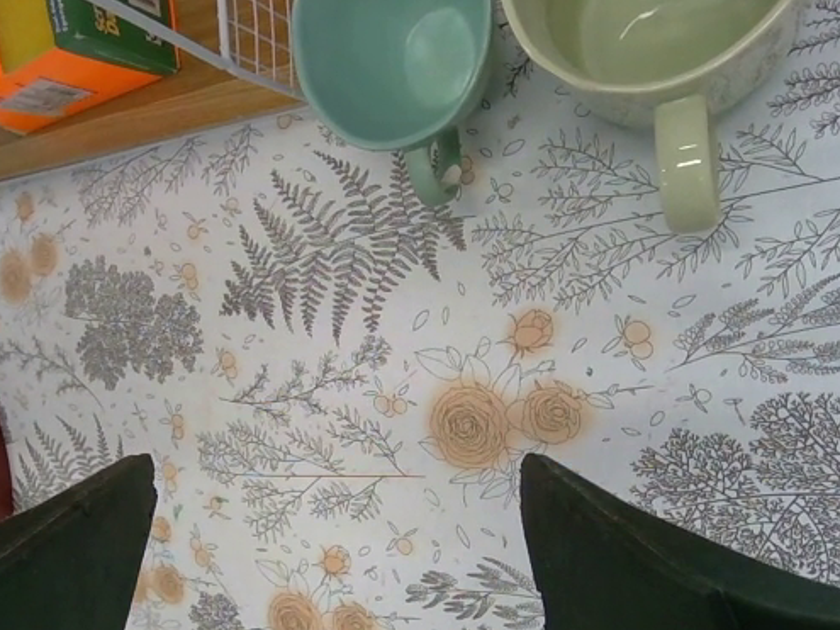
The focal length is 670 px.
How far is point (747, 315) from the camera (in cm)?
26.0
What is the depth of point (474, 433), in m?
0.326
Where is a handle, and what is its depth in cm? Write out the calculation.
Position in the image: (683, 123)
Edge pixels: (682, 98), (694, 232)
Size in the image = √((694 − 682)² + (232 − 98)²) = 135 px
Actual size ≈ 4.0 cm
Depth = focal length × actual size / size in the image = 670 × 4.0 / 135 = 19.9 cm
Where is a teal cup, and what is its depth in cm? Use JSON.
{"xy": [392, 41], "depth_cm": 30.5}
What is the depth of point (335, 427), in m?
0.368
